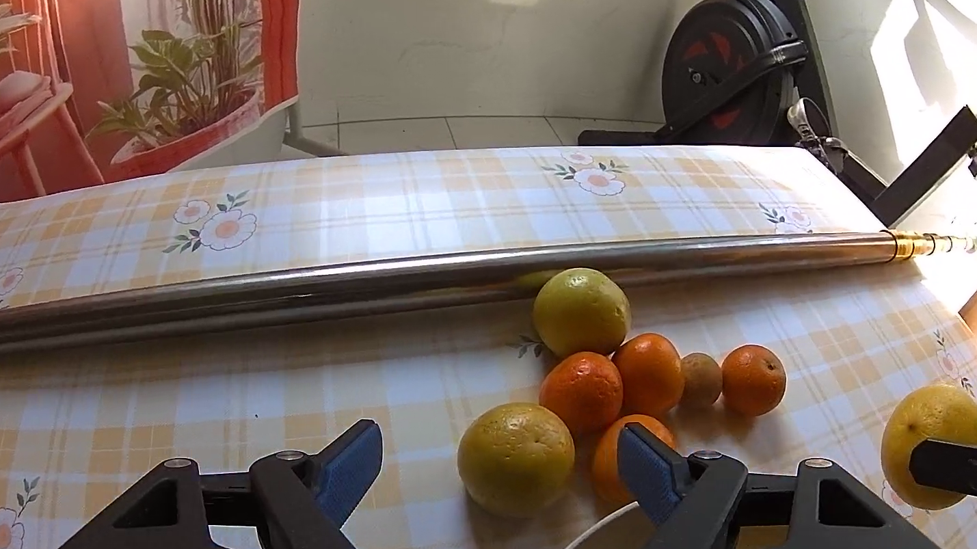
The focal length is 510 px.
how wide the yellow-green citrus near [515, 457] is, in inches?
1.7 in.

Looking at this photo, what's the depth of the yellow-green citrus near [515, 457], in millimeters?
175 mm.

